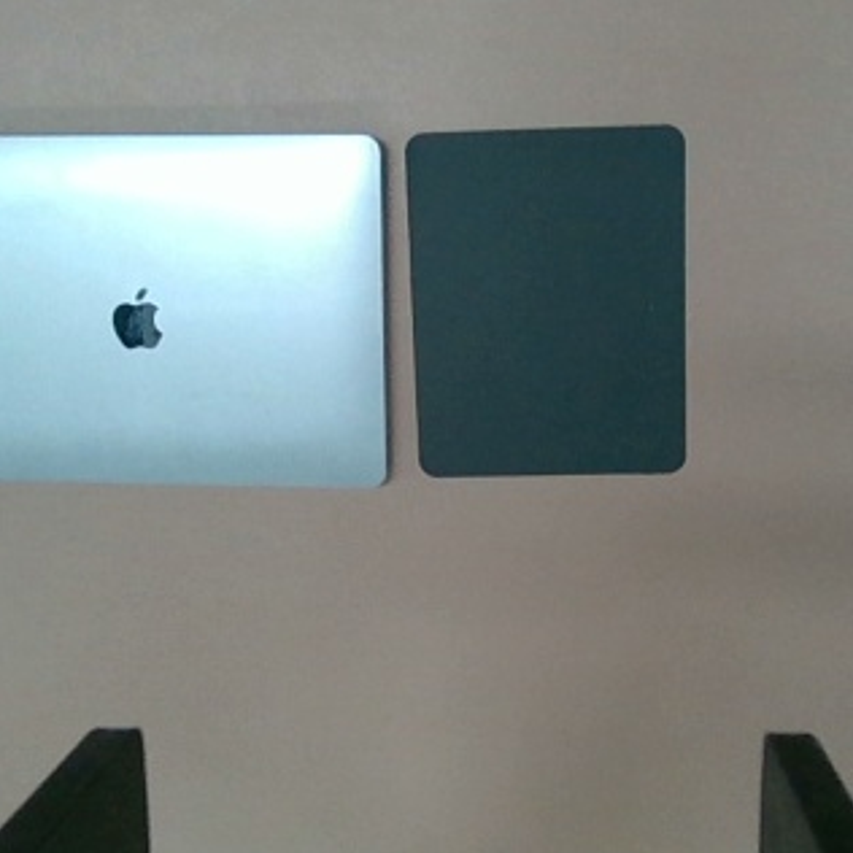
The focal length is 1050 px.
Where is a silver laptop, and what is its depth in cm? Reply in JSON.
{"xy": [128, 311], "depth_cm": 63.2}
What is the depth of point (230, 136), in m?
0.612
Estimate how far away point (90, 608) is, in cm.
67.6
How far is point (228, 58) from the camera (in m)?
0.615
